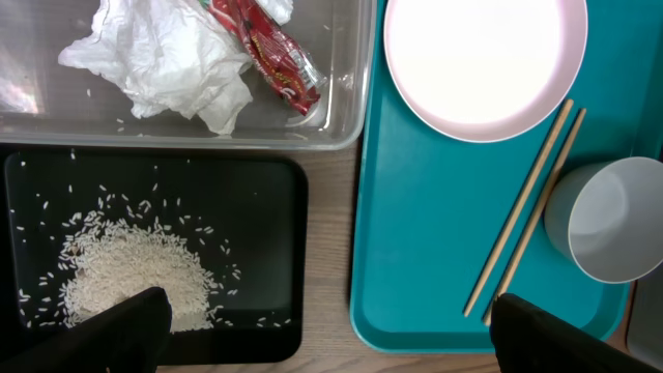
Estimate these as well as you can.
checking depth order, point (583, 214) or point (23, 110) nearer the camera? -> Point (23, 110)
Depth estimate for point (454, 178), please. -> About 33.1 cm
From this vantage point, how far off is point (490, 140)? -> About 30.7 cm
Check: point (510, 279) nearer than 22 cm to camera? -> No
What's the depth of point (466, 264) in this frame? -> About 34.8 cm
What's the length of the vector from point (490, 140) to point (583, 214)? -> About 14.4 cm
